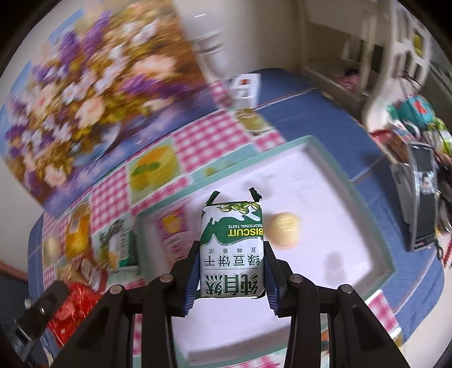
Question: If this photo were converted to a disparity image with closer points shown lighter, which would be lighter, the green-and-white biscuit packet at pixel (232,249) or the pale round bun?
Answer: The green-and-white biscuit packet.

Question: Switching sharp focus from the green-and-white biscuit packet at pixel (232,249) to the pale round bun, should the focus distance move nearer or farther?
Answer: Farther.

